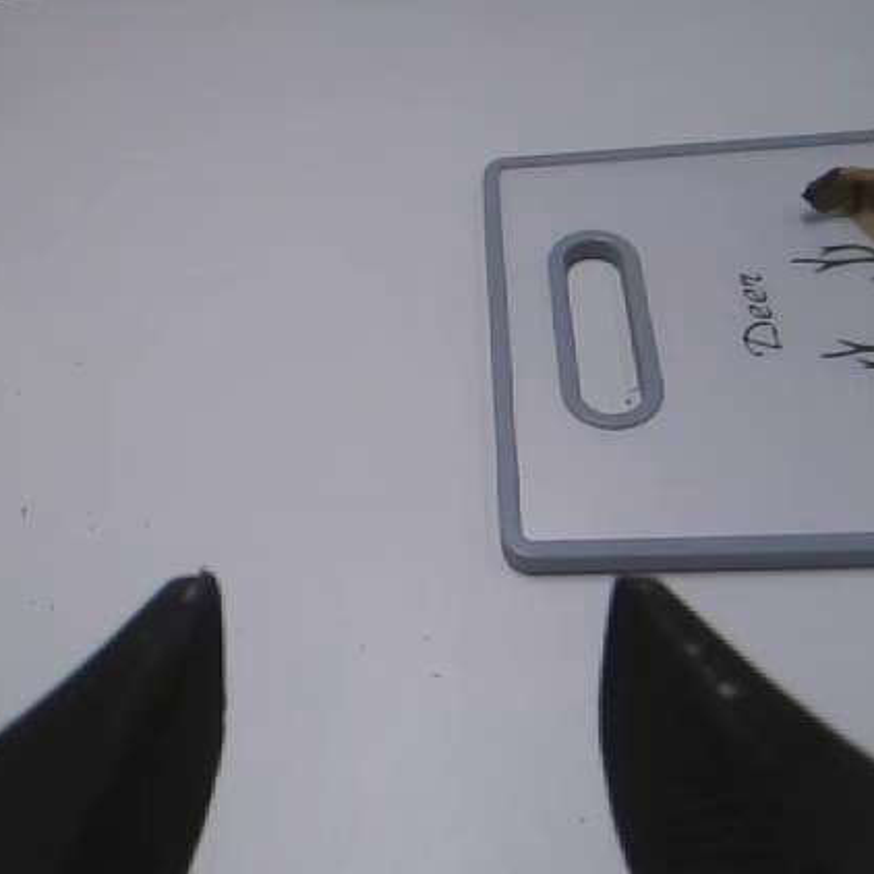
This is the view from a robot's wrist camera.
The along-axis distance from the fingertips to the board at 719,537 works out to 0.219 m.
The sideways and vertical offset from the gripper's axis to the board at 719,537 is 0.113 m to the right and 0.106 m down.
